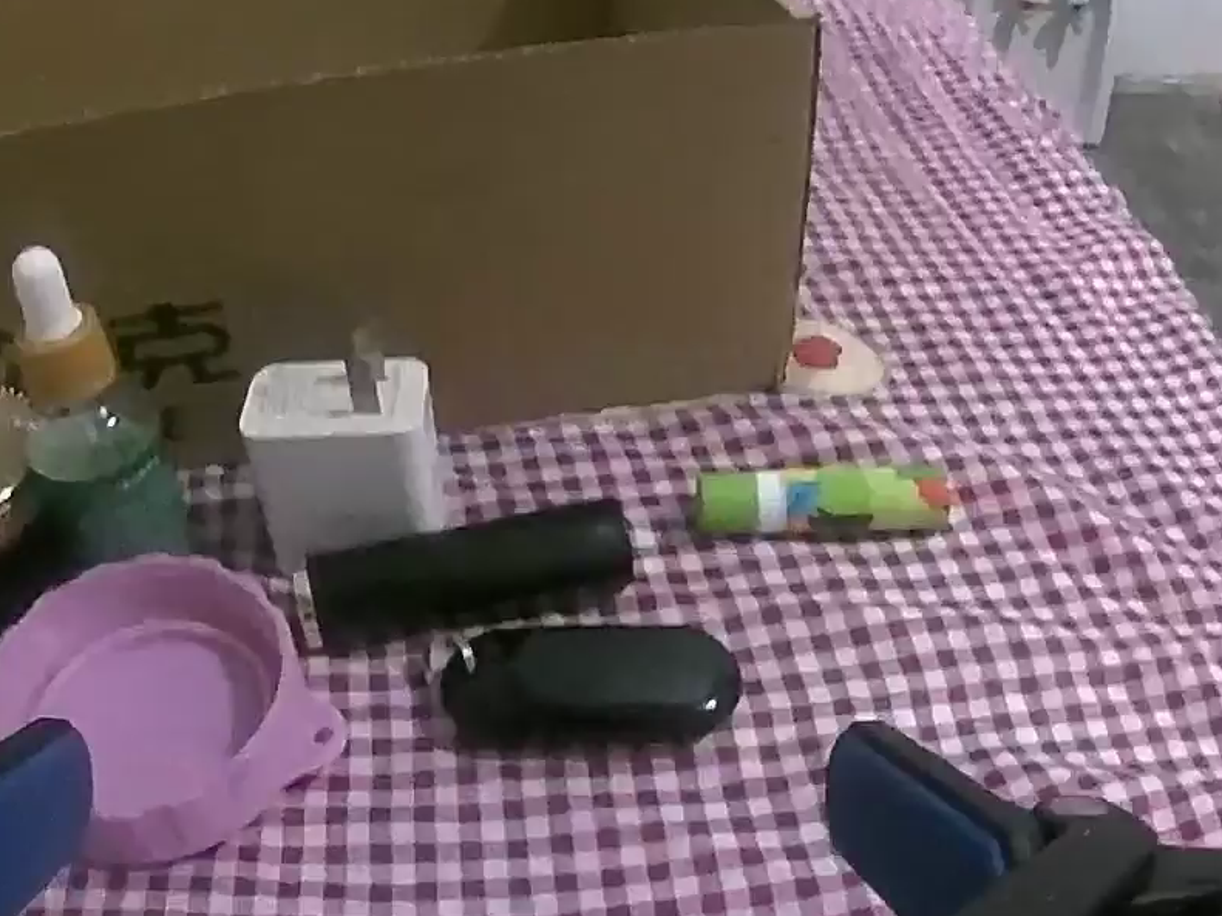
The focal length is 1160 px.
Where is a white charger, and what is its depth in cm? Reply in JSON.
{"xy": [342, 445], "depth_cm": 33.9}
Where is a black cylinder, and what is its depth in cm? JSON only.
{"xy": [465, 576], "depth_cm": 33.1}
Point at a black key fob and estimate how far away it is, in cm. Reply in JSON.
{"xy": [589, 685], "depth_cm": 29.7}
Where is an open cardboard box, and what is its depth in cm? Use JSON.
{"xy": [288, 198], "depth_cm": 31.4}
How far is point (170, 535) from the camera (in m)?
0.359
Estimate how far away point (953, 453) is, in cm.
34.4
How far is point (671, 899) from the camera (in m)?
0.266
